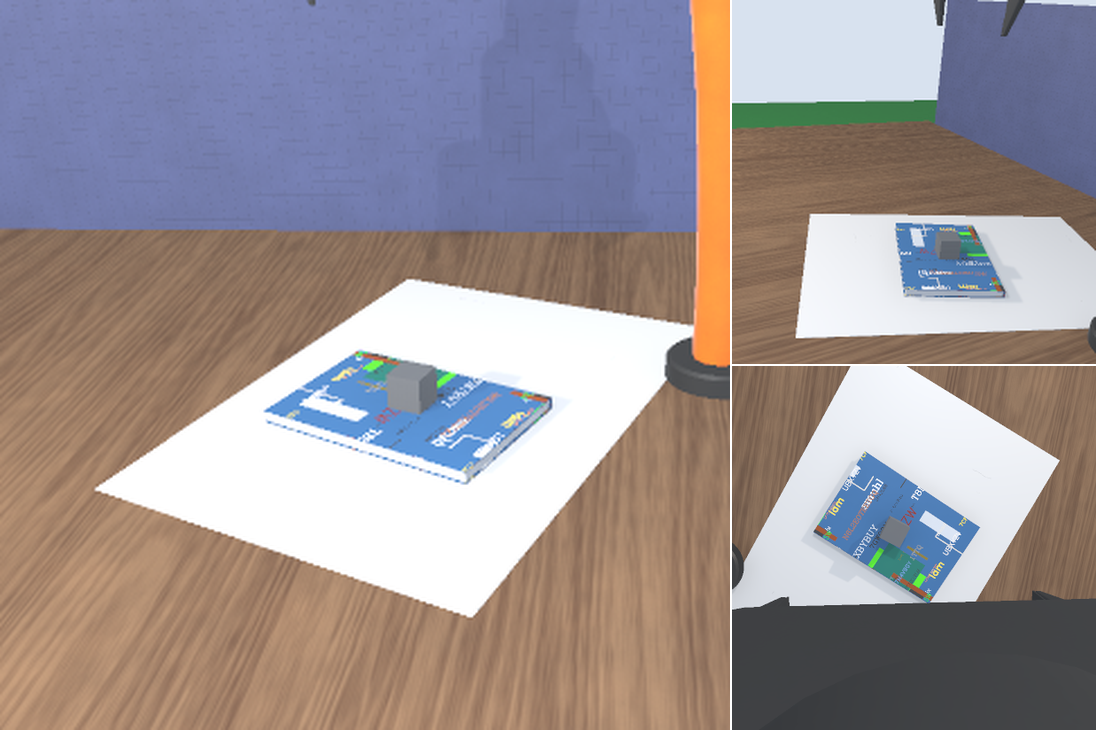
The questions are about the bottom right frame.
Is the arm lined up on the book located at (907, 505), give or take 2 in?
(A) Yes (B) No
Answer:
(A) Yes
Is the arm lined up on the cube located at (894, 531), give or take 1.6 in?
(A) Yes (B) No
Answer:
(A) Yes
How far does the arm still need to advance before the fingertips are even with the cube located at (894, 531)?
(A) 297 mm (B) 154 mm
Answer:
(A) 297 mm
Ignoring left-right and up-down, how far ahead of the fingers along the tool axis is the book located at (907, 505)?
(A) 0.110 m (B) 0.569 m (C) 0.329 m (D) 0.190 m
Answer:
(C) 0.329 m
